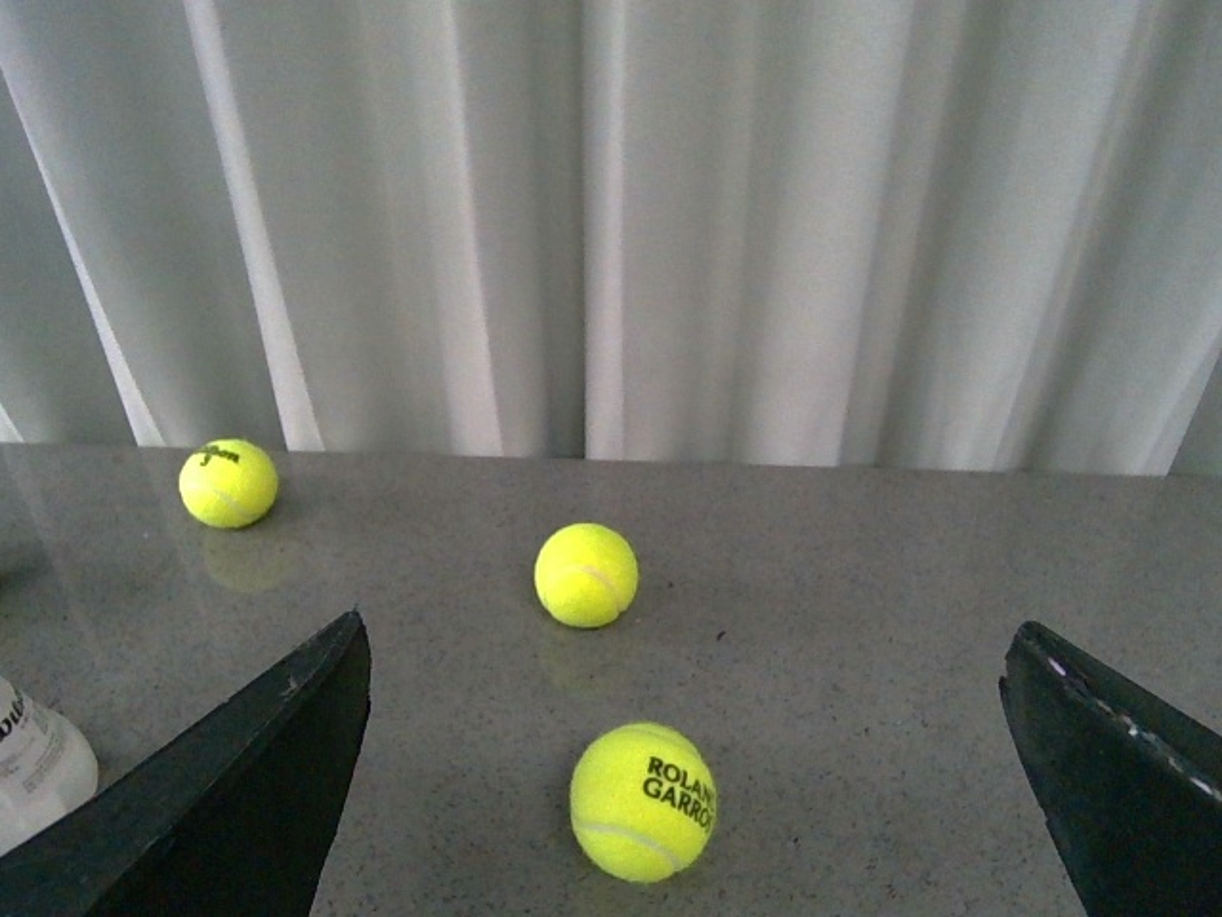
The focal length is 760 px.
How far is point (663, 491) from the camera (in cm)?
66.2
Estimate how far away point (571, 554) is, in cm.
47.8
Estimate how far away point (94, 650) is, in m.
0.485
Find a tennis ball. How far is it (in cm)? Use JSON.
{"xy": [226, 478], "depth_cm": 56.5}
